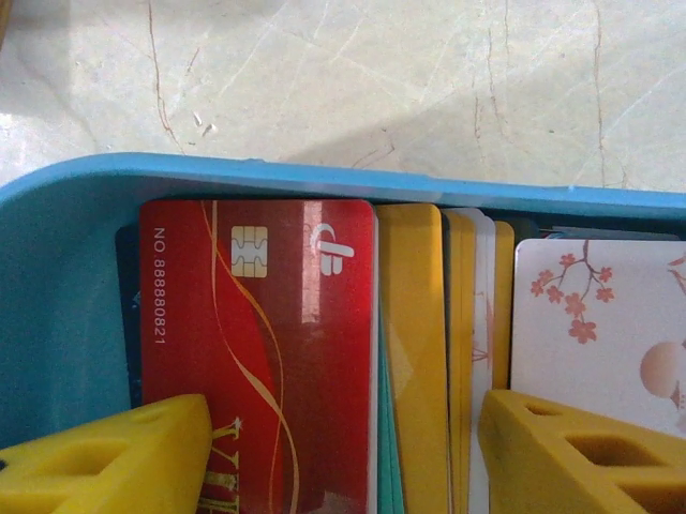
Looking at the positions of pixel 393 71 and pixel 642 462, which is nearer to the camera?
pixel 642 462

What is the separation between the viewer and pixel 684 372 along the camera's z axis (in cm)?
8.9

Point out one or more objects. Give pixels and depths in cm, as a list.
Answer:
- white blossom card [600,321]: 8.9 cm
- blue tray [322,177]: 6.9 cm
- red card [257,353]: 8.7 cm

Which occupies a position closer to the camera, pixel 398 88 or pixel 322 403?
pixel 322 403

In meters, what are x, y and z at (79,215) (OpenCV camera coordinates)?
(-0.050, -0.008, 0.081)

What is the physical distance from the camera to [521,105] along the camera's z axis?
115mm

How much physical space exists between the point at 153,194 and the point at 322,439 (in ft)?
0.20

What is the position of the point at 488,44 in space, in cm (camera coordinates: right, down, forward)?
(4.1, -5.8, 11.3)

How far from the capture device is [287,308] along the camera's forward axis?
3.35 inches

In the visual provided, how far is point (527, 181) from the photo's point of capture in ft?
0.38

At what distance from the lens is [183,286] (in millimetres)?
87

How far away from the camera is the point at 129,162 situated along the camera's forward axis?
65 mm

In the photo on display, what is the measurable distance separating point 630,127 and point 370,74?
0.247 feet

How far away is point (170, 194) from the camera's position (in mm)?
84

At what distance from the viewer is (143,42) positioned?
0.346 feet

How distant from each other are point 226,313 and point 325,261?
0.076 ft

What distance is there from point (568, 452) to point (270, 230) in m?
0.06

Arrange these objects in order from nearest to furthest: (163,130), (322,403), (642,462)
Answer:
(642,462) → (322,403) → (163,130)
